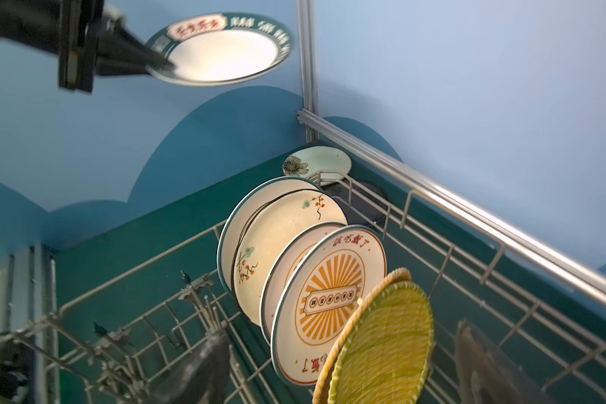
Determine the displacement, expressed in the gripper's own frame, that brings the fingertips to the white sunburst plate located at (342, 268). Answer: 0.5 inches to the right, 5.8 inches down, 8.0 inches forward
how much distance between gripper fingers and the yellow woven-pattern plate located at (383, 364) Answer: approximately 10.1 inches
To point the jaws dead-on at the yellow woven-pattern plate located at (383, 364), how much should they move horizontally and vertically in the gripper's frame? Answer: 2.3 inches to the right, 8.6 inches down
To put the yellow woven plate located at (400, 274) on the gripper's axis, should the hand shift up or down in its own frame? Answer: down
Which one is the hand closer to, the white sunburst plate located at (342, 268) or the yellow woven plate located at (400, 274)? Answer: the yellow woven plate
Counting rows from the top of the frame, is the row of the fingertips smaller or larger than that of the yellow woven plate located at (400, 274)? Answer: larger
